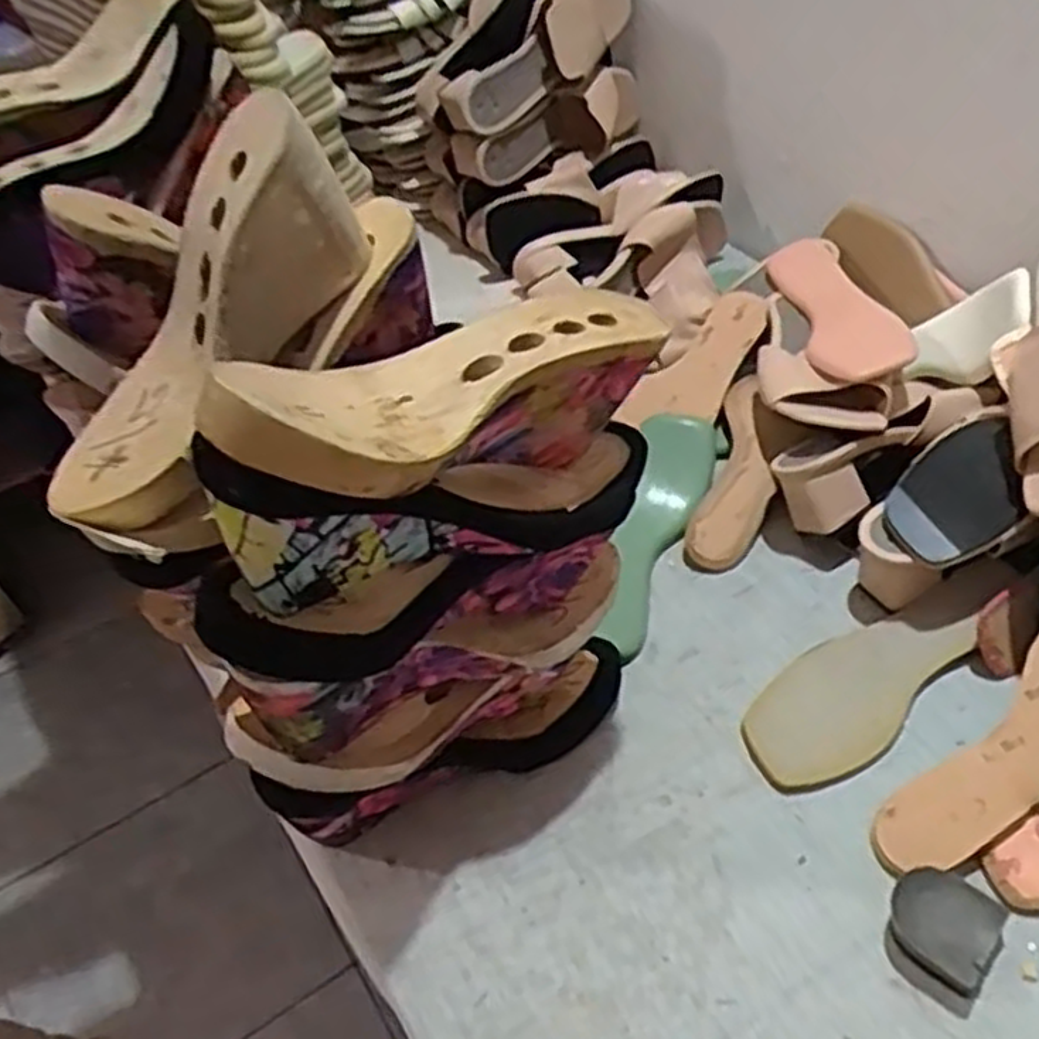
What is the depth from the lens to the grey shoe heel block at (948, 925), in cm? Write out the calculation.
Edges: (893, 889), (994, 960)
Real size parallel to the image plane ≈ 7.1 cm
Apparent size = √((994 − 893)² + (960 − 889)²) = 123 px
Focal length ≈ 980 px
Distance from the camera = focal length × real size ÷ apparent size = 980 × 7.1 ÷ 123 = 56.6 cm
